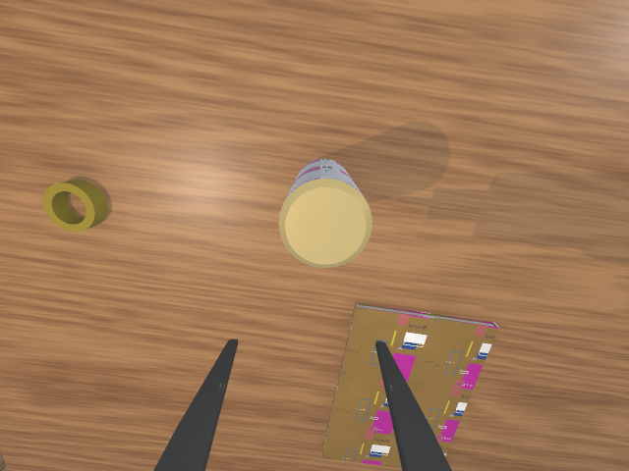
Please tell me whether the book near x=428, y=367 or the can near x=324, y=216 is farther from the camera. The book, it's more distant.
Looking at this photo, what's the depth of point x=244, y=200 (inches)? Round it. Depth: 12 in.
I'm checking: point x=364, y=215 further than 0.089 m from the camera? yes
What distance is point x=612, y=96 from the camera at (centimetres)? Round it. About 27 cm from the camera.
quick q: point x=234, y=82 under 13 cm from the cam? no
